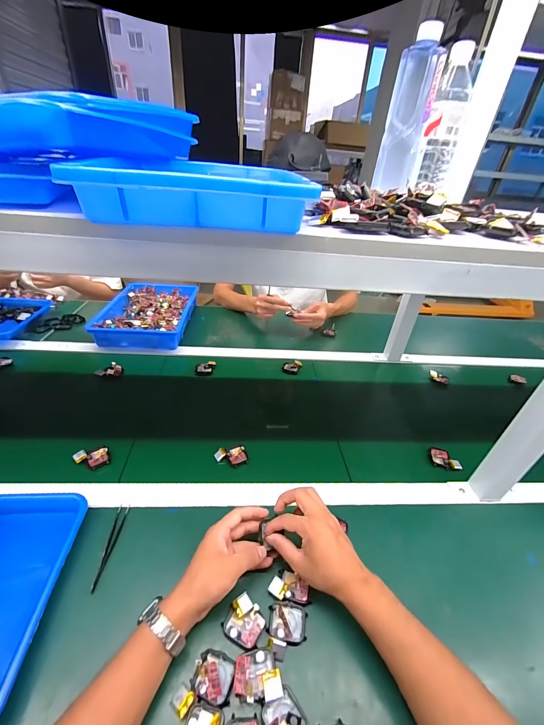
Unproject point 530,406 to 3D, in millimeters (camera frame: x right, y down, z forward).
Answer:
(378, 65, 441)

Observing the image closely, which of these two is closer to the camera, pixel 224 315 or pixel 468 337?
pixel 224 315

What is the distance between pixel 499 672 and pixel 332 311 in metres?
0.808

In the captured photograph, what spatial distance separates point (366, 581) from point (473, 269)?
0.373m

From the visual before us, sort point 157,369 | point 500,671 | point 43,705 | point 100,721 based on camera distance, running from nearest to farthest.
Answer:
point 100,721 → point 43,705 → point 500,671 → point 157,369

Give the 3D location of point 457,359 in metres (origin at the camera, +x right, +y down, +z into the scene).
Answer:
(0.492, -0.009, 0.799)

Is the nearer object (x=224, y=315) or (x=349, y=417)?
(x=349, y=417)

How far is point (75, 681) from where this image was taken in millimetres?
330

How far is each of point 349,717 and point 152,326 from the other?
0.859 meters

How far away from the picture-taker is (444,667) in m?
0.304

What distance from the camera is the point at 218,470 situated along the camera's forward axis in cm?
54.9

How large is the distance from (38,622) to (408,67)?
2.819ft

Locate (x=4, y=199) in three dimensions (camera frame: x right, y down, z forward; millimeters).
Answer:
(-251, -153, 283)

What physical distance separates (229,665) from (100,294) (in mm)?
1159

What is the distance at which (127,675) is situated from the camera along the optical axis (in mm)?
287

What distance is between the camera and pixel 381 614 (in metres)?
0.330

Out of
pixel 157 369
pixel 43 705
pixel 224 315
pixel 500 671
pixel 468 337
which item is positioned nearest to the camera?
pixel 43 705

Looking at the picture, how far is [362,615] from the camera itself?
33.2cm

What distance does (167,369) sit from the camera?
75.6 cm

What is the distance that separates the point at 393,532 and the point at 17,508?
22.53 inches

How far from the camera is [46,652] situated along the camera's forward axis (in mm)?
336

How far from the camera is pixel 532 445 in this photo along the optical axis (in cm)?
45.1

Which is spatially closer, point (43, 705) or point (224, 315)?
point (43, 705)
